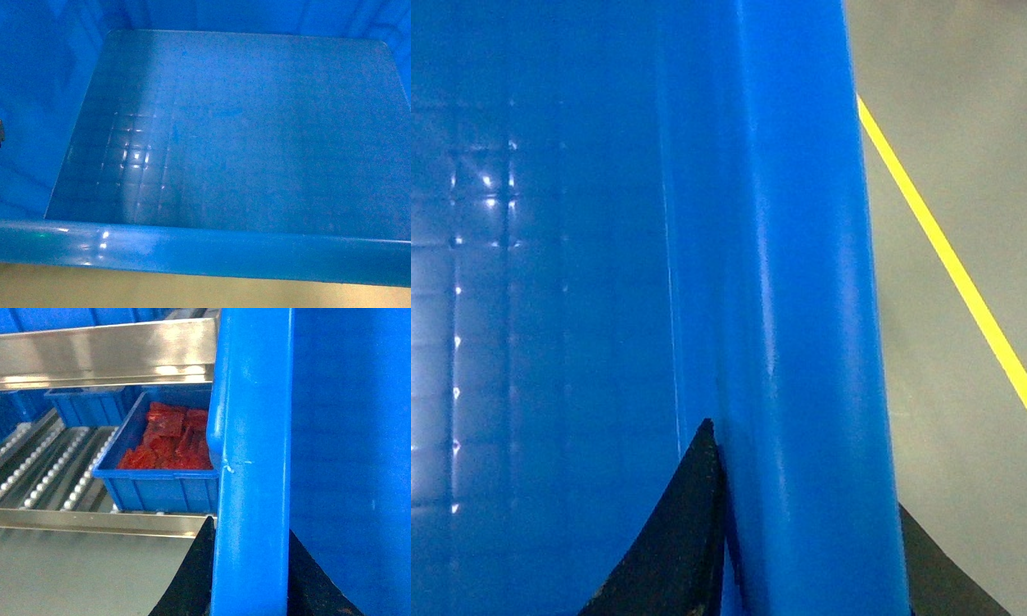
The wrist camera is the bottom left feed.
further back: the box at (255,459) or the spot at (25,317): the spot at (25,317)
range to the spot at (229,380): 0.071 meters
the spot at (12,410)/the spot at (398,440) farther from lens: the spot at (12,410)
closest between the spot at (355,590) and the spot at (399,370): the spot at (355,590)
depth to the spot at (404,603): 0.189 meters
est. distance the spot at (229,380) to the box at (255,459): 0.020 meters
distance the spot at (398,440) to the spot at (25,317): 0.589 meters
the spot at (399,370) / the spot at (404,603) distance: 0.162 meters
